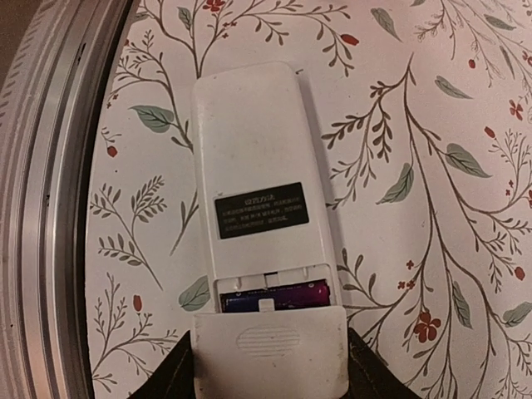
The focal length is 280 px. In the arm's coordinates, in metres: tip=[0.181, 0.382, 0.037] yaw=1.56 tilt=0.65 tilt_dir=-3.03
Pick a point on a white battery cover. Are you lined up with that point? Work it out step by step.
White battery cover: pixel (270, 350)
Where the gripper would land if lowered straight down: (271, 342)
Offset right in the picture ~ 0.001 m
Offset up in the picture ~ 0.003 m
Picture right, in the arm's axes = (cos(yaw), sin(yaw)) = (cos(1.56), sin(1.56)) = (0.011, 1.000)
Picture up, in the arm's axes = (-sin(yaw), cos(yaw)) = (-1.000, 0.011)
Move = offset right * picture right + offset up * picture up = 0.001 * (0.011, 1.000) + 0.003 * (-1.000, 0.011) = (-0.003, 0.001) m
Goal = tip + move = (0.181, 0.382) + (-0.003, 0.001) = (0.178, 0.383) m
Distance to move = sqrt((-0.003)**2 + 0.001**2) = 0.003 m
Lined up (within 0.02 m)? 0.003 < 0.02, so yes
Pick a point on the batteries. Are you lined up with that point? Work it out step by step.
Batteries: pixel (278, 296)
Where the gripper would land if lowered straight down: (271, 342)
Offset right in the picture ~ 0.002 m
Offset up in the picture ~ 0.016 m
Picture right, in the arm's axes = (cos(yaw), sin(yaw)) = (cos(1.56), sin(1.56)) = (0.011, 1.000)
Picture up, in the arm's axes = (-sin(yaw), cos(yaw)) = (-1.000, 0.011)
Move = offset right * picture right + offset up * picture up = 0.002 * (0.011, 1.000) + 0.016 * (-1.000, 0.011) = (-0.016, 0.002) m
Goal = tip + move = (0.181, 0.382) + (-0.016, 0.002) = (0.165, 0.384) m
Distance to move = sqrt((-0.016)**2 + 0.002**2) = 0.016 m
Lined up (within 0.02 m)? 0.016 < 0.02, so yes
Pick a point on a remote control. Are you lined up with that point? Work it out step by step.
Remote control: pixel (258, 166)
Where the gripper would land if lowered straight down: (271, 342)
Offset right in the picture ~ -0.005 m
Offset up in the picture ~ 0.069 m
Picture right, in the arm's axes = (cos(yaw), sin(yaw)) = (cos(1.56), sin(1.56)) = (0.011, 1.000)
Picture up, in the arm's axes = (-sin(yaw), cos(yaw)) = (-1.000, 0.011)
Move = offset right * picture right + offset up * picture up = -0.005 * (0.011, 1.000) + 0.069 * (-1.000, 0.011) = (-0.069, -0.004) m
Goal = tip + move = (0.181, 0.382) + (-0.069, -0.004) = (0.112, 0.378) m
Distance to move = sqrt((-0.069)**2 + (-0.004)**2) = 0.069 m
Lined up (within 0.02 m)? 0.069 >= 0.02, so no
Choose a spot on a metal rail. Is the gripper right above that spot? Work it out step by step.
Metal rail: pixel (41, 209)
Where the gripper would land if lowered straight down: (271, 342)
Offset right in the picture ~ -0.156 m
Offset up in the picture ~ 0.058 m
Picture right, in the arm's axes = (cos(yaw), sin(yaw)) = (cos(1.56), sin(1.56)) = (0.011, 1.000)
Picture up, in the arm's axes = (-sin(yaw), cos(yaw)) = (-1.000, 0.011)
Move = offset right * picture right + offset up * picture up = -0.156 * (0.011, 1.000) + 0.058 * (-1.000, 0.011) = (-0.060, -0.155) m
Goal = tip + move = (0.181, 0.382) + (-0.060, -0.155) = (0.121, 0.227) m
Distance to move = sqrt((-0.060)**2 + (-0.155)**2) = 0.166 m
Lined up (within 0.02 m)? 0.166 >= 0.02, so no
